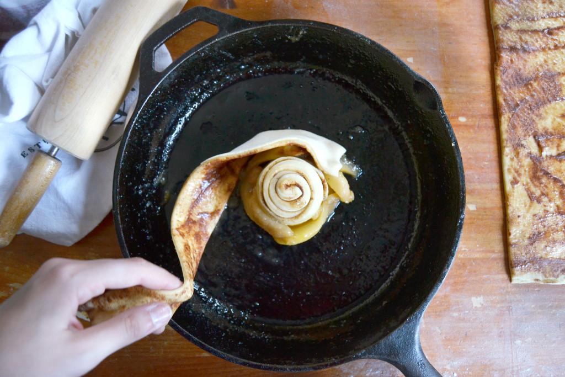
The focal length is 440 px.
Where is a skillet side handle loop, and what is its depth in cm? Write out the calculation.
Pixel: (171, 31)
Opposite edges: (139, 69), (224, 13)
Size in the image = √((224 − 139)² + (69 − 13)²) = 102 px
Physical size ≈ 8.3 cm
Depth = focal length × physical size / size in the image = 440 × 8.3 / 102 = 35.8 cm
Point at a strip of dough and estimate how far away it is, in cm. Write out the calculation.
Pixel: (208, 213)
Opposite edges: (92, 324), (307, 132)
Size in the image = √((307 − 92)² + (324 − 132)²) = 288 px
Physical size ≈ 24.6 cm
Depth = focal length × physical size / size in the image = 440 × 24.6 / 288 = 37.6 cm
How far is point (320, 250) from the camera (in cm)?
39.9
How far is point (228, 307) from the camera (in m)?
0.401
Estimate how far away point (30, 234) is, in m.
0.386
